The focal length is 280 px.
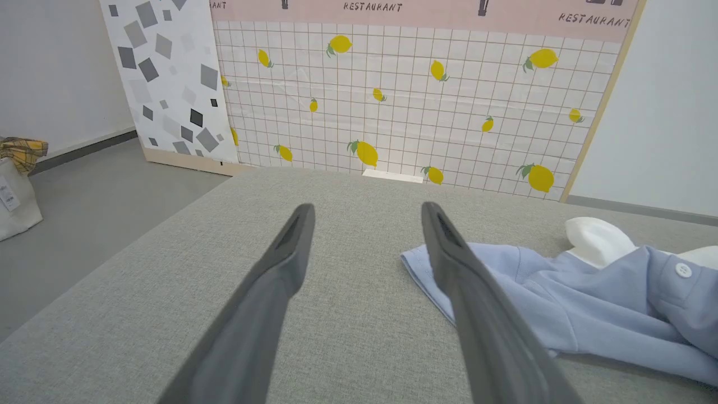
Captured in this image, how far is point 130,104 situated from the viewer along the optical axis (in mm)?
1178

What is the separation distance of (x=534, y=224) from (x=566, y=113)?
0.614m

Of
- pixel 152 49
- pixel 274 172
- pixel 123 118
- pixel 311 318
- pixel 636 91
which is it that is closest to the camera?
pixel 311 318

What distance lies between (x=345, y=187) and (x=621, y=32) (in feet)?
2.738

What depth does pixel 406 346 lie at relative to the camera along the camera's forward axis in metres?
0.219

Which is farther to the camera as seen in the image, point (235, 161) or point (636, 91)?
point (235, 161)

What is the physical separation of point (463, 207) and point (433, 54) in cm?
58.8

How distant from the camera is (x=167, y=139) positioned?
4.065ft

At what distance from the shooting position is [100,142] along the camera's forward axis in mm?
1444

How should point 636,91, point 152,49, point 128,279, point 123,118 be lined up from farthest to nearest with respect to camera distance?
point 123,118 > point 152,49 > point 636,91 > point 128,279

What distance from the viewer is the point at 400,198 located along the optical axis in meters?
0.421

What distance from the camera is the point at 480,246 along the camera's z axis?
28.6 centimetres

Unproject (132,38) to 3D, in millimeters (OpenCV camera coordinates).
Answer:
(-879, -593, 1027)

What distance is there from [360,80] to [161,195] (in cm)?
91.9

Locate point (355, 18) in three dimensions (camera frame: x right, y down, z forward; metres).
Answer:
(-0.004, -0.514, 0.811)

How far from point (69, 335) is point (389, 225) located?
0.335 metres

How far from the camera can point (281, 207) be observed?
0.395 m

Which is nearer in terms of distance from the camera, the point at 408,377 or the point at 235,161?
the point at 408,377

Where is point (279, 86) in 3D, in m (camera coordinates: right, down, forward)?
(-0.278, -0.373, 0.972)

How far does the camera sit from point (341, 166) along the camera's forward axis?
1052 mm

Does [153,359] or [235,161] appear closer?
[153,359]

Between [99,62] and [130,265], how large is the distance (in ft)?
5.561

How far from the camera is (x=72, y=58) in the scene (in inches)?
48.95
